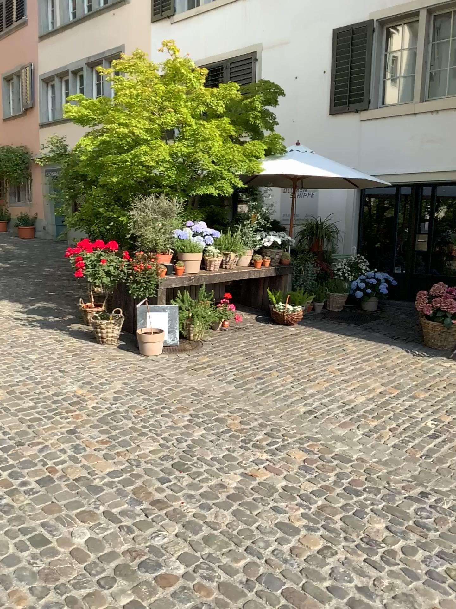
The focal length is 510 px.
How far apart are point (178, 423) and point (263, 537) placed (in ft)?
4.35

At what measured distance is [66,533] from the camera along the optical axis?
229 centimetres

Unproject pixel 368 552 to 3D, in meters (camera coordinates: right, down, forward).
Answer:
(0.63, 1.13, 2.30)

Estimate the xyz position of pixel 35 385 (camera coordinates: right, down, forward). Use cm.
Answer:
(-157, 67, 409)

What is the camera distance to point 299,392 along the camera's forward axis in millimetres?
4395

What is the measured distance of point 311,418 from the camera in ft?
12.5

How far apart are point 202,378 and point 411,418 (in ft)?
5.89

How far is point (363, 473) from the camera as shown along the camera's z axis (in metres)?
3.02

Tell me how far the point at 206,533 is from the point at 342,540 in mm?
636

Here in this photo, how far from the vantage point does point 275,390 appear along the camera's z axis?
4422 millimetres

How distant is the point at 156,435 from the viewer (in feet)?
10.9

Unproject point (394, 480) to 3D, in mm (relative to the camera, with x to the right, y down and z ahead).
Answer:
(970, 1042, 2967)

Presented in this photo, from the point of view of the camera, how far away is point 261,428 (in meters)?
3.58

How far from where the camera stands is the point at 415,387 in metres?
4.75

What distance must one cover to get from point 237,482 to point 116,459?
2.41 ft

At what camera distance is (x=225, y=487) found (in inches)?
109

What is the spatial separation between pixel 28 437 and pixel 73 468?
525 millimetres
